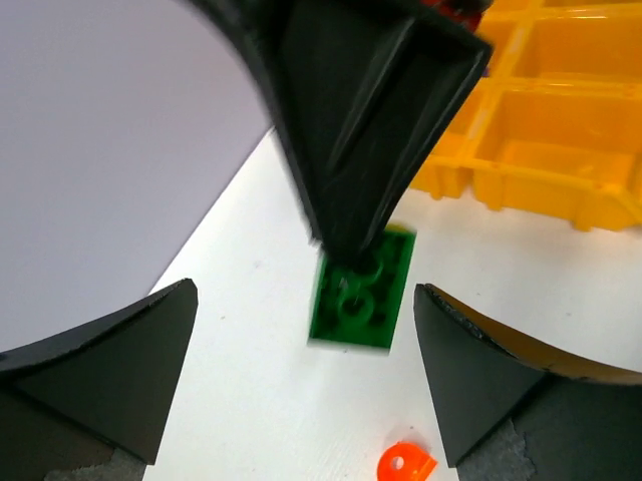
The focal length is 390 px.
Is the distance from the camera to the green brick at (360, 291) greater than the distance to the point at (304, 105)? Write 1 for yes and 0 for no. 1
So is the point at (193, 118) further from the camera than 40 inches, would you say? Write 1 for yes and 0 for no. 0
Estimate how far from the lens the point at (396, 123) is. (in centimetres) 12 centimetres
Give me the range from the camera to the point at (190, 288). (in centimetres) 14 centimetres
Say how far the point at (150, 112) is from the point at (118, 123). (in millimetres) 45 millimetres
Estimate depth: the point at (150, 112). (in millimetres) 507 millimetres
